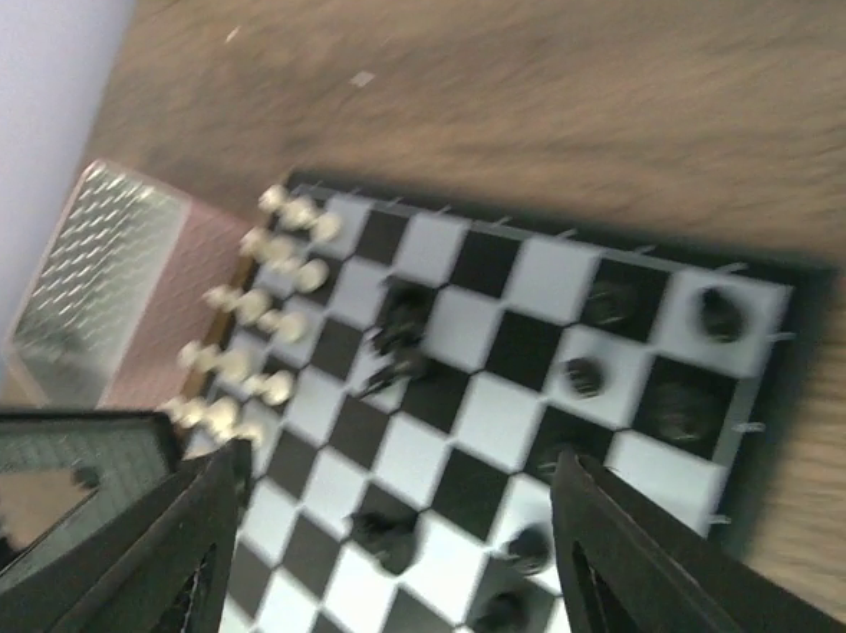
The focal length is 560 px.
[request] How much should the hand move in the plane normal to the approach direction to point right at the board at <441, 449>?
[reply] 2.2 cm right; 9.5 cm down
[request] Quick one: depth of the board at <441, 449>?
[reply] ~24.3 cm
